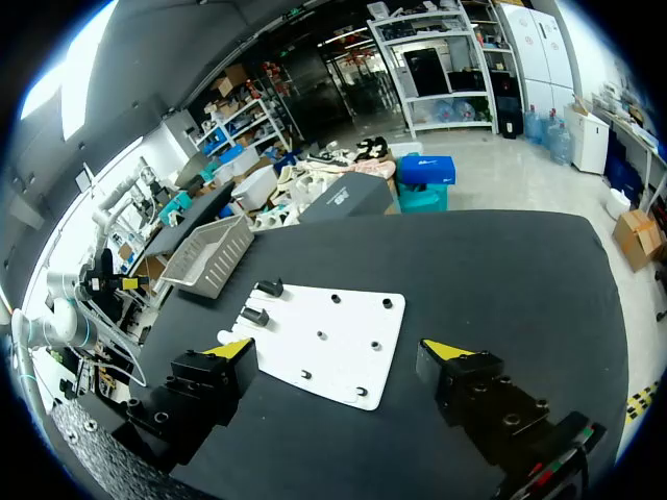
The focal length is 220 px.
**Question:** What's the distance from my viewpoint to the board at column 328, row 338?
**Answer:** ~29.1 centimetres

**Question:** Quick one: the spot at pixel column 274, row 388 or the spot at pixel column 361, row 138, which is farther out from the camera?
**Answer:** the spot at pixel column 361, row 138

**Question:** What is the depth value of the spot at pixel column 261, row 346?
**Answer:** ~32.6 centimetres

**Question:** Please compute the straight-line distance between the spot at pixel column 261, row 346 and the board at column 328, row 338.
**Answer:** ~12.3 centimetres

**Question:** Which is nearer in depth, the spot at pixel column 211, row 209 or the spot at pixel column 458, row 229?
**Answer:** the spot at pixel column 458, row 229

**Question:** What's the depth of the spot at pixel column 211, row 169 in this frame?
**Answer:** ~299.6 centimetres

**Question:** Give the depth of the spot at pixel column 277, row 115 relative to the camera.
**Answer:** ~290.8 centimetres

